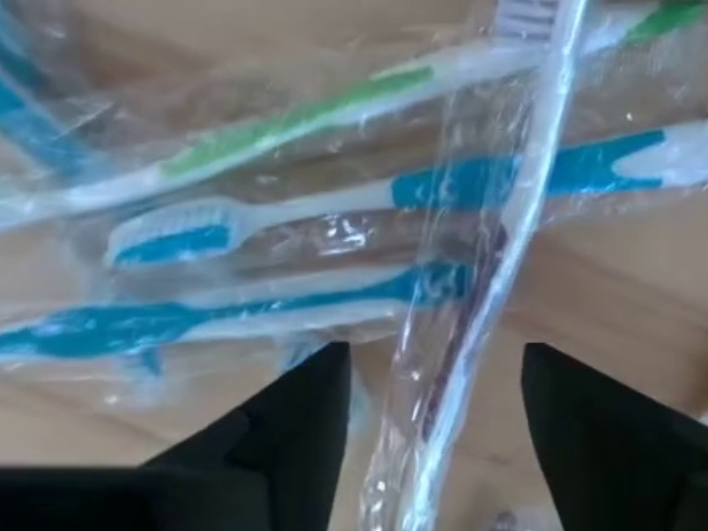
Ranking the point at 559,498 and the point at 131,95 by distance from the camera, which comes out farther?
Comparing how far the point at 559,498 and the point at 131,95 are from the camera, the farther is the point at 131,95.
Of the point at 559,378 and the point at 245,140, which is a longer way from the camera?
Ranking the point at 559,378 and the point at 245,140 by depth, the farther comes out as the point at 245,140.
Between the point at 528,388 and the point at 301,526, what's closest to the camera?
Of the point at 528,388 and the point at 301,526, the one in front from the camera's view is the point at 301,526.
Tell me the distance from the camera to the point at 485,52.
The depth at the point at 485,52 is 0.108 meters.
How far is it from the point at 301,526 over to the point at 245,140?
The actual distance between the point at 301,526 and the point at 245,140 is close to 0.078 meters.
